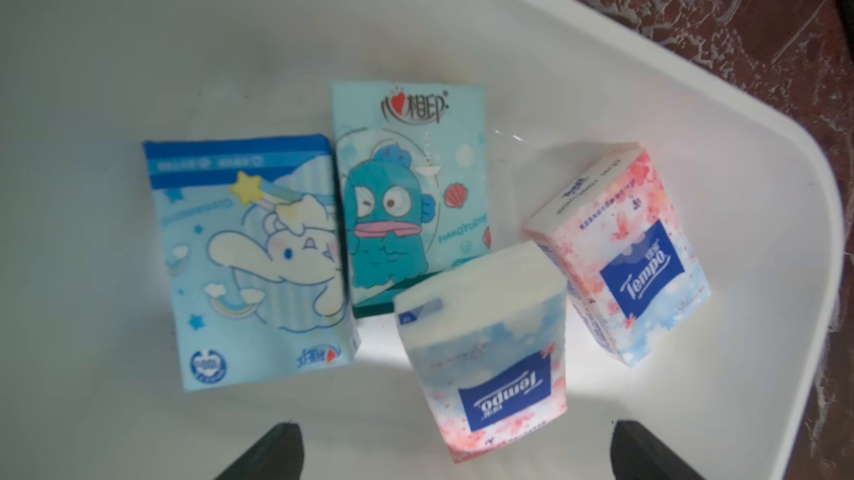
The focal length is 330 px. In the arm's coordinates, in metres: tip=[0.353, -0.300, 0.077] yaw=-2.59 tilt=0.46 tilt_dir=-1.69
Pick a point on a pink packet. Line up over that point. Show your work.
Pink packet: pixel (485, 353)
Spot straight below the gripper: (443, 406)
Error right in the picture ≈ 0.011 m
Error up in the picture ≈ 0.019 m
Picture right, in the arm's axes = (cos(yaw), sin(yaw)) = (cos(-2.59), sin(-2.59)) = (-0.852, -0.524)
Picture up, in the arm's axes = (-sin(yaw), cos(yaw)) = (0.524, -0.852)
Move = error right · picture right + error up · picture up = 0.011 · (-0.852, -0.524) + 0.019 · (0.524, -0.852) = (0.001, -0.022) m
Goal = tip + move = (0.353, -0.300) + (0.001, -0.022) = (0.354, -0.322) m
Distance to move = √(0.001² + (-0.022)²) = 0.022 m
Lined up before moving (within 0.02 m)? 0.022 ≥ 0.02, so no
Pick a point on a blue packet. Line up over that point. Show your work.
Blue packet: pixel (248, 260)
Spot straight below the gripper: (443, 406)
Error right in the picture ≈ -0.057 m
Error up in the picture ≈ 0.045 m
Picture right, in the arm's axes = (cos(yaw), sin(yaw)) = (cos(-2.59), sin(-2.59)) = (-0.852, -0.524)
Picture up, in the arm's axes = (-sin(yaw), cos(yaw)) = (0.524, -0.852)
Move = error right · picture right + error up · picture up = -0.057 · (-0.852, -0.524) + 0.045 · (0.524, -0.852) = (0.072, -0.008) m
Goal = tip + move = (0.353, -0.300) + (0.072, -0.008) = (0.425, -0.308) m
Distance to move = √(0.072² + (-0.008)²) = 0.072 m
Lined up before moving (within 0.02 m)? 0.072 ≥ 0.02, so no
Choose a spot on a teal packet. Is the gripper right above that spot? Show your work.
Teal packet: pixel (407, 187)
Spot straight below the gripper: (443, 406)
Error right in the picture ≈ -0.009 m
Error up in the picture ≈ 0.066 m
Picture right, in the arm's axes = (cos(yaw), sin(yaw)) = (cos(-2.59), sin(-2.59)) = (-0.852, -0.524)
Picture up, in the arm's axes = (-sin(yaw), cos(yaw)) = (0.524, -0.852)
Move = error right · picture right + error up · picture up = -0.009 · (-0.852, -0.524) + 0.066 · (0.524, -0.852) = (0.042, -0.052) m
Goal = tip + move = (0.353, -0.300) + (0.042, -0.052) = (0.395, -0.352) m
Distance to move = √(0.042² + (-0.052)²) = 0.067 m
Lined up (within 0.02 m)? 0.067 ≥ 0.02, so no
